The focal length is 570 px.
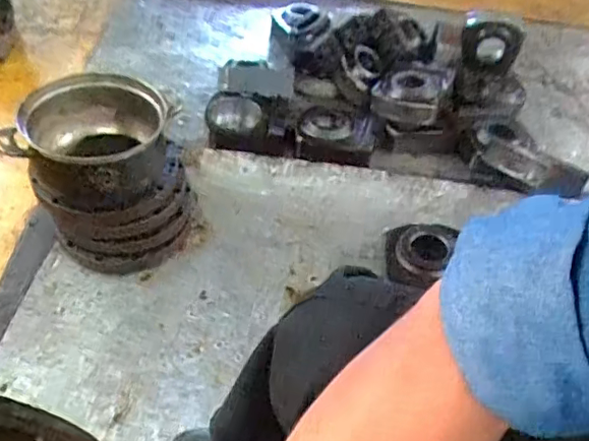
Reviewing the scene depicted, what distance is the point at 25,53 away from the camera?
5.878ft

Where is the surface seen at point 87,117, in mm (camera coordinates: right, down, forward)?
(-396, -198, 1079)

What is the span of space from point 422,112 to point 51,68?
45.38 inches

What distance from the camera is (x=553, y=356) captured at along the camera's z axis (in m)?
0.261

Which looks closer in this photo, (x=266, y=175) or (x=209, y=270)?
(x=209, y=270)

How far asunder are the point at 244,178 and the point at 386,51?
2.060 feet

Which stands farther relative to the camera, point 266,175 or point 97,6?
point 97,6

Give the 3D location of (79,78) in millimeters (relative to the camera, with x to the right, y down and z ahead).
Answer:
(-396, -262, 1040)

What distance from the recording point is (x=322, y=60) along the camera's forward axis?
1.671 meters

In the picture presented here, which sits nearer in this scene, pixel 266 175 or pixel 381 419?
pixel 381 419

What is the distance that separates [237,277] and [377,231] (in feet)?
1.083

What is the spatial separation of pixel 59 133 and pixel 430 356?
998 mm

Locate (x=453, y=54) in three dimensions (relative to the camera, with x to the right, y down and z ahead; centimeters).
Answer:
(49.6, -52.1, 179.6)

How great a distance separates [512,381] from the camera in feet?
0.894

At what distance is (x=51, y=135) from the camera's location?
1.099 metres

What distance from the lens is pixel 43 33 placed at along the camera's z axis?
6.053ft

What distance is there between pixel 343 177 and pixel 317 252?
0.607 ft

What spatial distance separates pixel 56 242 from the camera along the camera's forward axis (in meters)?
1.094

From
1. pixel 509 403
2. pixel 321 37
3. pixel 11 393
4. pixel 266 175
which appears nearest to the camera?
pixel 509 403

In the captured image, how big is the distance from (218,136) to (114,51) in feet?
1.981

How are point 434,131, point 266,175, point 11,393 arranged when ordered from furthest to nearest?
point 434,131 → point 266,175 → point 11,393

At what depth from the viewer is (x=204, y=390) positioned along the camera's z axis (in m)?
0.941

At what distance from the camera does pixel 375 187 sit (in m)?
1.261
